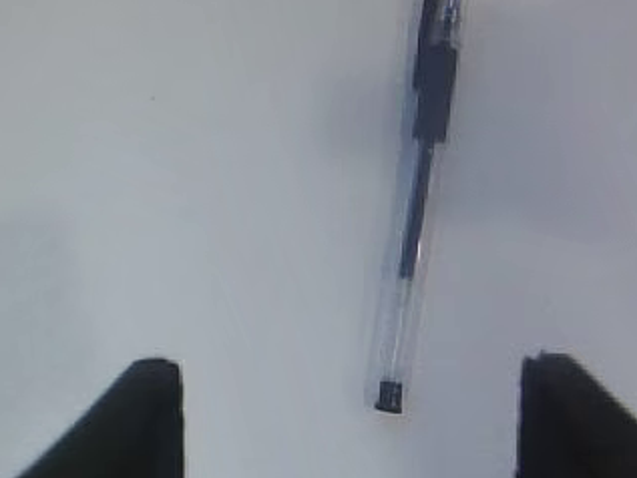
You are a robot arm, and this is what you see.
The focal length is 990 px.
Prompt: I need the actual distance from the surface at x=483, y=211 to the surface at x=59, y=258, not the on-screen one.
A. 7.3 centimetres
B. 13.1 centimetres
Response: B

Prompt: Could you estimate how far the surface at x=573, y=57 is from the camera?
A. 4.7 centimetres
B. 8.9 centimetres
C. 16.7 centimetres
D. 31.3 centimetres
Response: D

Prompt: Tell me the distance from the viewpoint to the surface at x=483, y=211.
A. 7.5 centimetres
B. 15.2 centimetres
C. 30.6 centimetres
D. 3.7 centimetres
Response: C

Prompt: Which is nearer to the camera, would you say: the surface at x=131, y=65 or the surface at x=149, y=436?
A. the surface at x=149, y=436
B. the surface at x=131, y=65
Response: A

Prompt: Now find how far the surface at x=131, y=65 is from the surface at x=149, y=436.
A. 34.2 centimetres
B. 22.5 centimetres
Response: B

Prompt: the depth at the surface at x=59, y=258?
A. 63.0 centimetres
B. 30.3 centimetres
C. 14.5 centimetres
Response: B

Prompt: please estimate depth for the surface at x=181, y=262
A. 45.1 centimetres
B. 30.3 centimetres
Response: B

Prompt: I want to know how far the surface at x=181, y=262 is from the surface at x=23, y=370.
A. 2.6 centimetres
B. 5.6 centimetres
Response: B

